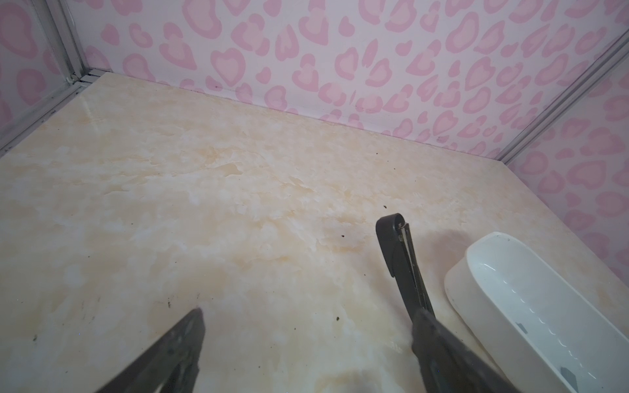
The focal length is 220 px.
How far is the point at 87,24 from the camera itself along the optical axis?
1.373 ft

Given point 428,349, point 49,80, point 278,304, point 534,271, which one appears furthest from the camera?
point 49,80

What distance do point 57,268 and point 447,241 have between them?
0.538m

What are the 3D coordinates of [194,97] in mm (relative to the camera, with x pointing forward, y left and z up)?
(472, 239, 198)

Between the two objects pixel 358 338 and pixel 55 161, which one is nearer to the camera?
pixel 358 338

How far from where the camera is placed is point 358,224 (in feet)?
1.205

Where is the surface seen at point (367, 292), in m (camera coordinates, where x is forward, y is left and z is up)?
(0.292, -0.081, -0.120)

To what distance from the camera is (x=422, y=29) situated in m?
0.485

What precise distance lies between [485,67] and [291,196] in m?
0.600

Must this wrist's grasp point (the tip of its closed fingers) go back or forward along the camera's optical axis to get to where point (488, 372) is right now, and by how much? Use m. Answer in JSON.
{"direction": "back", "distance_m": 0.034}

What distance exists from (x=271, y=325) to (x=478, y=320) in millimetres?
260

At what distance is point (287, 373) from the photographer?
0.700 ft

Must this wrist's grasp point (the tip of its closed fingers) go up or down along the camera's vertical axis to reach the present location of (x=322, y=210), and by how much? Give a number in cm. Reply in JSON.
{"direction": "up", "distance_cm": 2.8}

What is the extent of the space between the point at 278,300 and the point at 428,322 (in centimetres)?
20.0

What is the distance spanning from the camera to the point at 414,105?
1.986 ft

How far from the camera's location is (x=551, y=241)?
0.503 meters

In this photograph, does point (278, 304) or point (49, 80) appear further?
point (49, 80)

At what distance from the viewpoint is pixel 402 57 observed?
0.519 m

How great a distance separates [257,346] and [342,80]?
53.6cm

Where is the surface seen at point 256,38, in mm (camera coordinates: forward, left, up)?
(463, 105, 309)

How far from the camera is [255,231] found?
304 millimetres

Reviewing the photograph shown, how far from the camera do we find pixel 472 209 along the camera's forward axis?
1.628 ft

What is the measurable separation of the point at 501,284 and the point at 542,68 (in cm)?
57.0

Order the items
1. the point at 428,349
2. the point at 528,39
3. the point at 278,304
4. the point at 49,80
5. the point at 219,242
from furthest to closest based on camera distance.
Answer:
the point at 528,39 → the point at 49,80 → the point at 219,242 → the point at 278,304 → the point at 428,349

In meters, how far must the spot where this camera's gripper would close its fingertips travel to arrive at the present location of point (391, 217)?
0.173

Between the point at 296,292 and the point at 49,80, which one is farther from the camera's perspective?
the point at 49,80

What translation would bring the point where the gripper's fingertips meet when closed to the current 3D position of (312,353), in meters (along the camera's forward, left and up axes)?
(0.136, -0.008, -0.104)
